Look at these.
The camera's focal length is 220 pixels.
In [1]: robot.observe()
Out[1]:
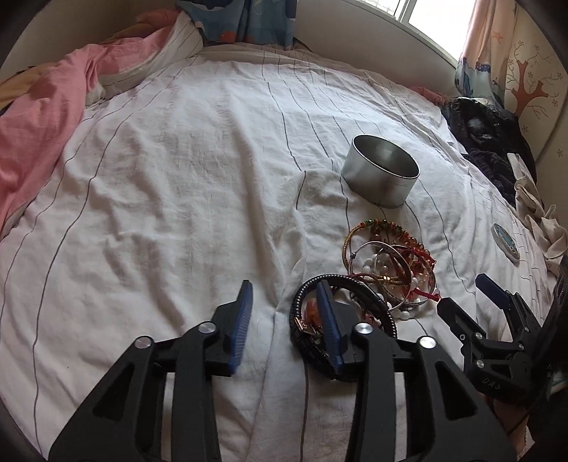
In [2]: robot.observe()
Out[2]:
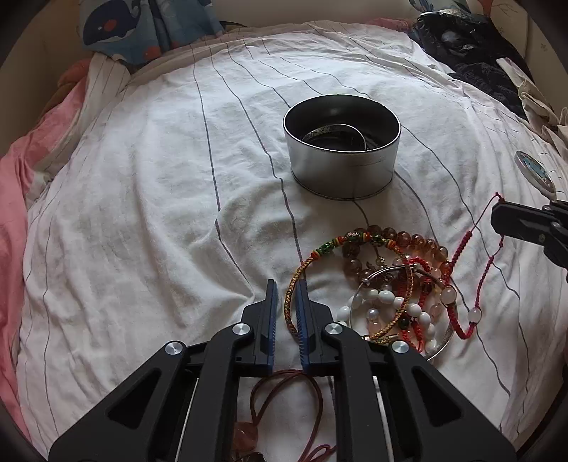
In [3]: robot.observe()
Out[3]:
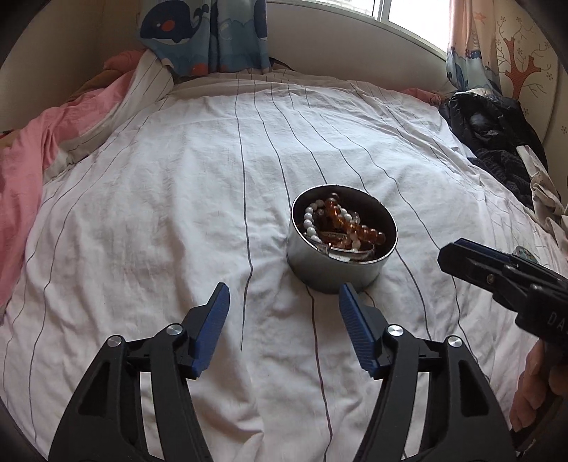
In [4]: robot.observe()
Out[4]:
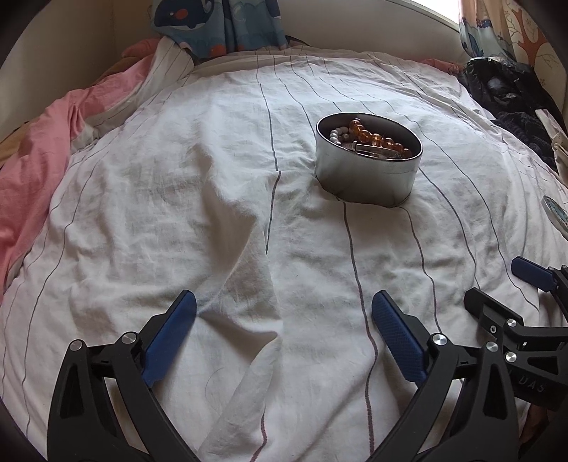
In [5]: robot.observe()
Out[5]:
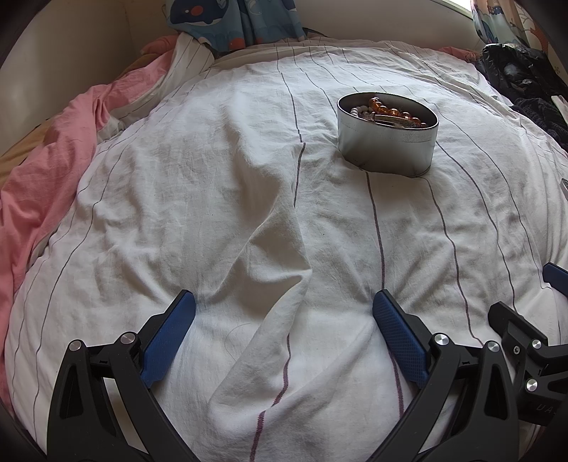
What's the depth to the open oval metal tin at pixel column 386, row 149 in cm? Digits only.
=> 14.9
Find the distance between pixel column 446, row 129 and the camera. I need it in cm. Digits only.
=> 19.0
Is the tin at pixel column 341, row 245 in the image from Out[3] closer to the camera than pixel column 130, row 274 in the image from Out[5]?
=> No.
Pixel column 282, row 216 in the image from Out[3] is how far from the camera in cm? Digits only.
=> 23.2
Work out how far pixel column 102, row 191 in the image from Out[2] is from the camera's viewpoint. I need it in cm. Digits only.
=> 17.4
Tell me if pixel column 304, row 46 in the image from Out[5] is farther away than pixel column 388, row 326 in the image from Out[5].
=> Yes.
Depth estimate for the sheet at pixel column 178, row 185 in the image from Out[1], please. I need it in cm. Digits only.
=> 17.8
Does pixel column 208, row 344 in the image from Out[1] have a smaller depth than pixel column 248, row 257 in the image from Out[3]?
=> Yes.
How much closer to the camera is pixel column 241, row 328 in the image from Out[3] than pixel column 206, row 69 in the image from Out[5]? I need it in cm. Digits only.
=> 42.6
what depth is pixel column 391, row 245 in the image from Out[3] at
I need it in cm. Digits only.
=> 17.3
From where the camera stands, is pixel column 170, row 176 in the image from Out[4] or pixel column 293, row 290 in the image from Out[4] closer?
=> pixel column 293, row 290 in the image from Out[4]
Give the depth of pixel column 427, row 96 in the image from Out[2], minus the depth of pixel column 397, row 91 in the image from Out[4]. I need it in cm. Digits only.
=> -20.7
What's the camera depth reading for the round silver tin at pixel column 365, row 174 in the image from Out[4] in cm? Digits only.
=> 15.0
